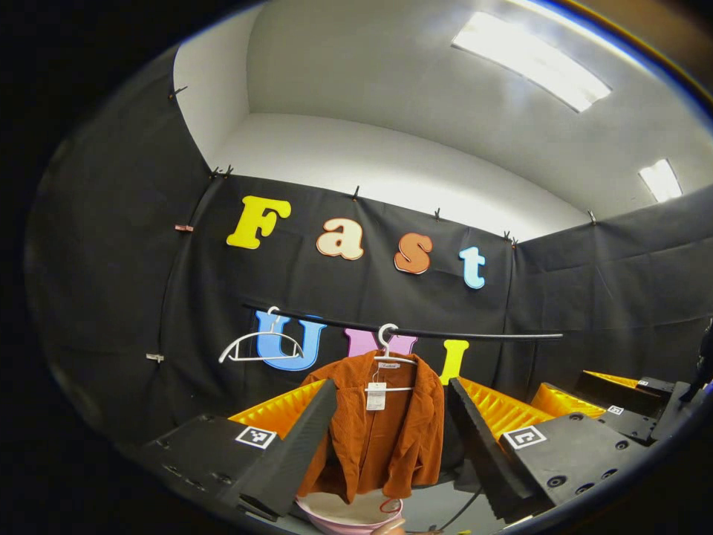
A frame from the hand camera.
Prompt: am i right that the surface at (520,268) is further from camera than the surface at (342,415)
Response: Yes.

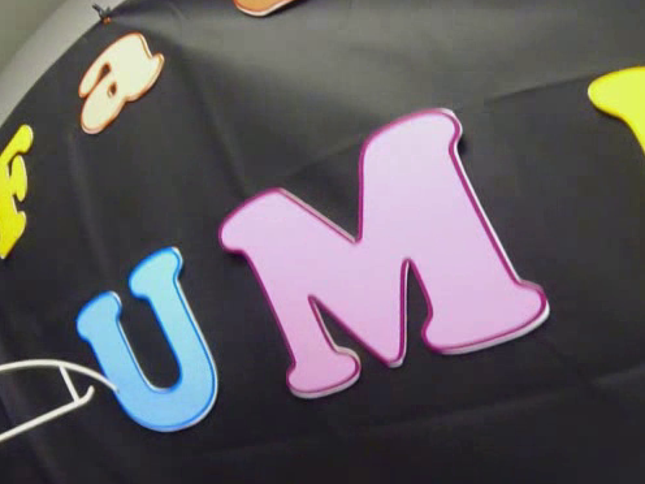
Prompt: am i right that the surface at (237,223) is further from camera than the surface at (518,241)
Response: Yes.

